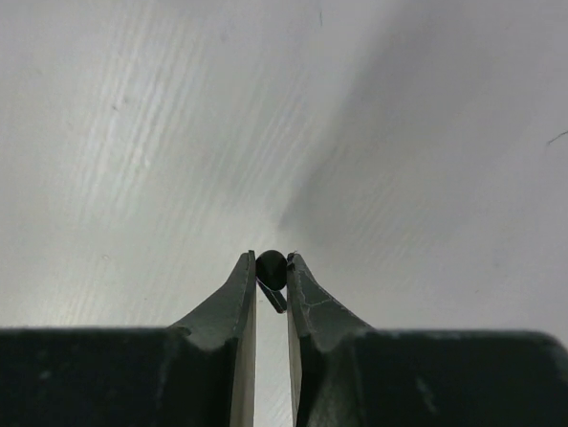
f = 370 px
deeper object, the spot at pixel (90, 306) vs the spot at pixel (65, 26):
the spot at pixel (90, 306)
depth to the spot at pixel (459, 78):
6.5 inches
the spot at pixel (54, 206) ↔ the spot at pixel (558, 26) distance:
9.5 inches
